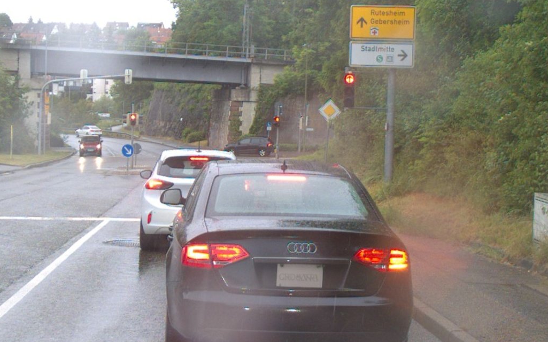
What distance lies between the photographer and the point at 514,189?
14099 millimetres

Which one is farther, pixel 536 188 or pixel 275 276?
pixel 536 188

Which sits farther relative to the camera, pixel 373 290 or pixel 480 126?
pixel 480 126

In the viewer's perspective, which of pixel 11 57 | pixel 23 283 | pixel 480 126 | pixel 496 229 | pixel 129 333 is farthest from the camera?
pixel 11 57

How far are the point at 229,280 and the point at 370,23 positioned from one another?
54.4ft

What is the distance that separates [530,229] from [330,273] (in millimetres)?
7834

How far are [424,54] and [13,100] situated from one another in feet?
155

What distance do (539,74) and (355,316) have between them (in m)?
9.53

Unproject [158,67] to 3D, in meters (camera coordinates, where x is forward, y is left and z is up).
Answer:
(79.18, 10.67, 9.17)

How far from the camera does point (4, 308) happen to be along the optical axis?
7.79m

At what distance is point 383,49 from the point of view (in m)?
21.4

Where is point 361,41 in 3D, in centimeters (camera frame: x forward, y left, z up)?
(2137, -215, 305)

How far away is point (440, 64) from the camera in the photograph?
21917 millimetres

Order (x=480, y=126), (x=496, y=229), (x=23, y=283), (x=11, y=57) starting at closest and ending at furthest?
(x=23, y=283)
(x=496, y=229)
(x=480, y=126)
(x=11, y=57)

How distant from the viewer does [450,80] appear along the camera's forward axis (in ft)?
63.9

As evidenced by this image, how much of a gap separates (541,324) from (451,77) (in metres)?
12.4

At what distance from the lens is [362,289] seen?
561cm

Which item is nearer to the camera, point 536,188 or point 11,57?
point 536,188

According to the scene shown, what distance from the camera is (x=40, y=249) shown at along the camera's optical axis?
12.0 m

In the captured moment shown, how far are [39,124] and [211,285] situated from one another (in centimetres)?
7291

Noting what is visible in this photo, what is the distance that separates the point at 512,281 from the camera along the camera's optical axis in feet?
33.0

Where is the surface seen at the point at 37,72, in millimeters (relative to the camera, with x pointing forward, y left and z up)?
(75736, 21080, 8387)

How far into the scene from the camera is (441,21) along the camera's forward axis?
2466 centimetres
